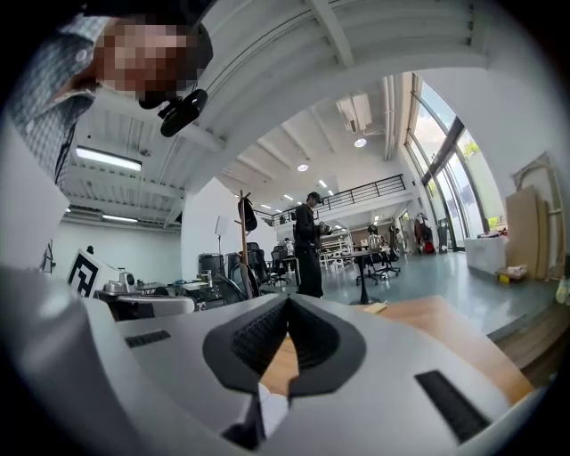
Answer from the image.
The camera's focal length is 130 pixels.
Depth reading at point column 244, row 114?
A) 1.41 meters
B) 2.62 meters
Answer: A
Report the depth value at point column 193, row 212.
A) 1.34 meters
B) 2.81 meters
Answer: B
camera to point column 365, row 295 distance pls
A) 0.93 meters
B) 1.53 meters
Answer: B
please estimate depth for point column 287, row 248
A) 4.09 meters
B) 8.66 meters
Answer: A
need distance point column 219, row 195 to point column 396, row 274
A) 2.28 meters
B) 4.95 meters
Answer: B
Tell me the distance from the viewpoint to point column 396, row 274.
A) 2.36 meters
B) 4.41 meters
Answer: A
